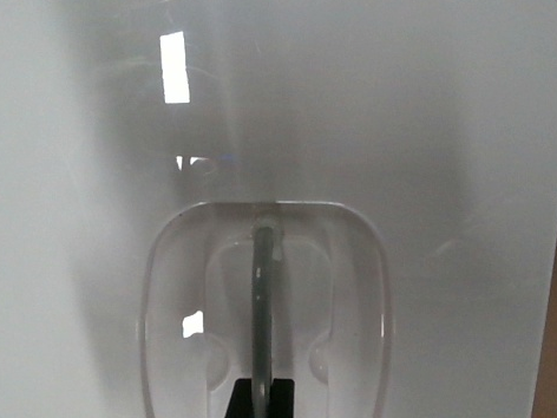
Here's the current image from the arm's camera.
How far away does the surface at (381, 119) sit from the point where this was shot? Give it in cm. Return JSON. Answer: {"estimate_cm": 18.2}
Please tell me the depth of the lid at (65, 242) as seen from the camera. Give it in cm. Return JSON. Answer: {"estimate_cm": 17.8}
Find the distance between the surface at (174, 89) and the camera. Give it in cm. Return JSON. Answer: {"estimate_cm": 17.6}
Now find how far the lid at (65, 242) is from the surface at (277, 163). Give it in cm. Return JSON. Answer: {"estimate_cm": 8.8}
